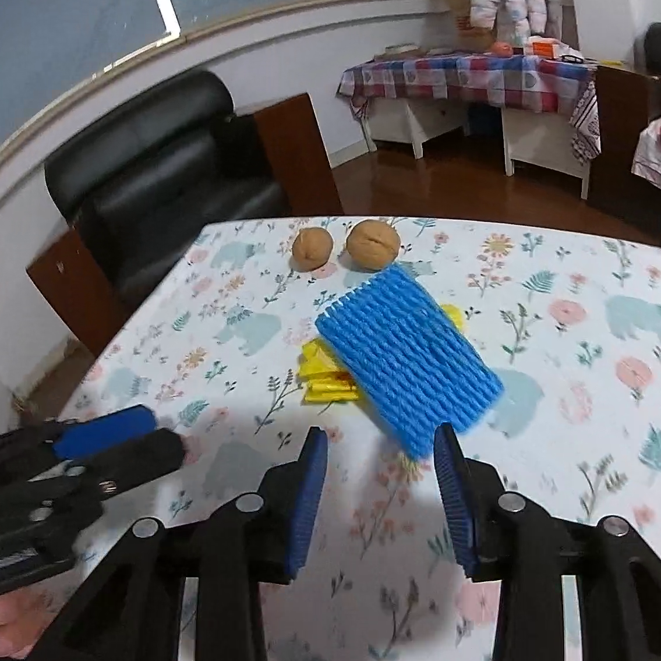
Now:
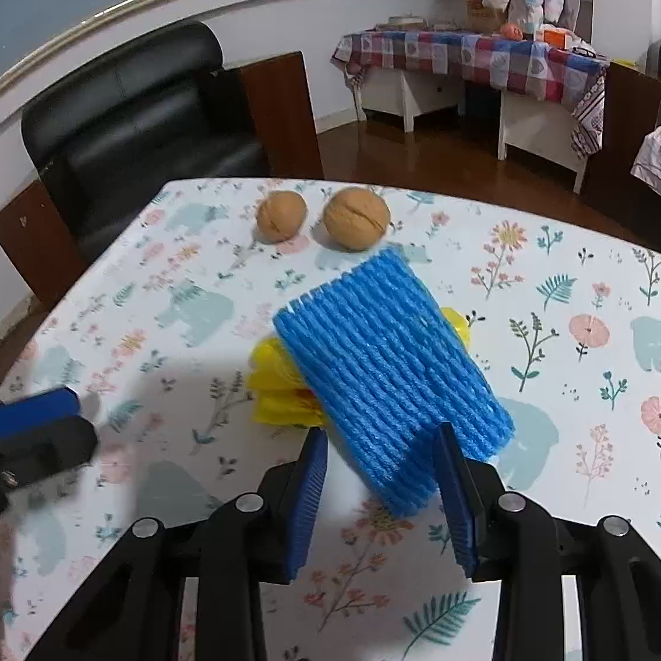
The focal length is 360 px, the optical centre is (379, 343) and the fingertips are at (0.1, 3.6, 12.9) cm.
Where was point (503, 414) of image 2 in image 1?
[494, 377]
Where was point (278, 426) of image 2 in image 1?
[324, 404]
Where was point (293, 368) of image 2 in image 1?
[334, 357]
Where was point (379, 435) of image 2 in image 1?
[397, 397]
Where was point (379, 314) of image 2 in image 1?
[390, 308]
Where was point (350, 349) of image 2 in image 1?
[371, 335]
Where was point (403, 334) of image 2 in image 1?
[410, 321]
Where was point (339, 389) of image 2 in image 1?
[365, 366]
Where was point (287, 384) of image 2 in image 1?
[329, 369]
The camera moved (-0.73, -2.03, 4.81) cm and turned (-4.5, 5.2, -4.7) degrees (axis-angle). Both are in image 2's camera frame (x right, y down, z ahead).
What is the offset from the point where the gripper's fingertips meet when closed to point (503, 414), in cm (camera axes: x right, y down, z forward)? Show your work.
Same point in image 1: (494, 377)
Lens distortion: small
Corrected for the turn = (494, 377) rotated by (4.5, -5.2, 4.7) degrees = (457, 356)
Parallax in y = 356 − 414 = -58 px
Pixels from centre = 356 − 343 = 13 px
Depth = (focal length × move down − pixels from centre × move ahead) ÷ parallax = (360 × (-2.03) − 13 × 4.81) ÷ (-58) = (-730.8 − 62.53) ÷ (-58) = -793.33 ÷ (-58) = 13.7 cm
Right of the camera ≈ 5.0 cm
Down from the camera ≈ 2.9 cm
Offset = (right, down, depth) − fingertips = (5.0, 2.9, 13.7) − (0.1, 3.6, 12.9) = (4.9, -0.7, 0.8) cm
Between the fingers? maybe
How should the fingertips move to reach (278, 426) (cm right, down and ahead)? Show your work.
Same point in image 1: (324, 404)
Lens distortion: small
Corrected for the turn = (324, 404) rotated by (4.5, -5.2, 4.7) degrees = (287, 370)
Parallax in y = 370 − 426 = -56 px
Pixels from centre = 370 − 343 = 27 px
Depth = (focal length × move down − pixels from centre × move ahead) ÷ parallax = (360 × (-2.03) − 27 × 4.81) ÷ (-56) = (-730.8 − 129.87) ÷ (-56) = -860.67 ÷ (-56) = 15.4 cm
Right of the camera ≈ -4.5 cm
Down from the camera ≈ 3.7 cm
Offset = (right, down, depth) − fingertips = (-4.5, 3.7, 15.4) − (0.1, 3.6, 12.9) = (-4.6, 0.1, 2.5) cm
Between the fingers? no
